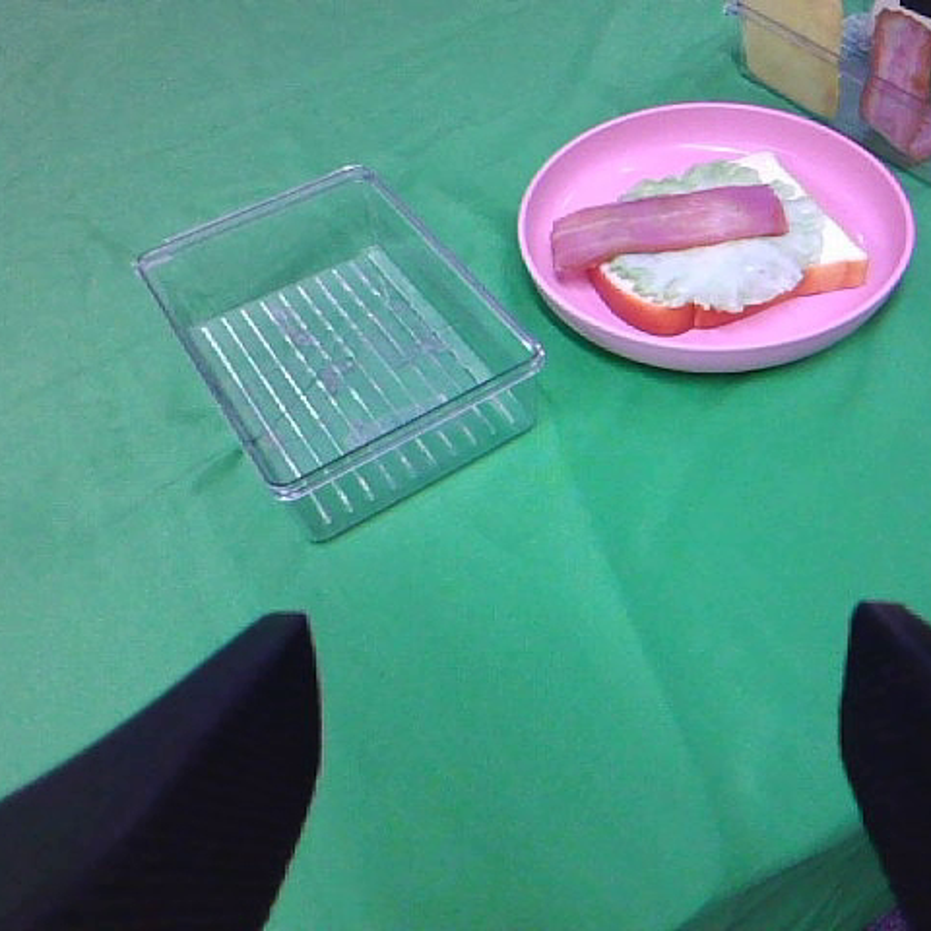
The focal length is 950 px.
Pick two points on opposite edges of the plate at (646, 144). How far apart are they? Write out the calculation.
True size ≈ 20.8 cm
Edge pixels: (518, 237), (914, 237)
Size in pixels = 914 − 518 = 396 px
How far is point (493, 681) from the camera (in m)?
0.382
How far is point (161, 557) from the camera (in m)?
0.428
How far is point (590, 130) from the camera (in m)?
0.569
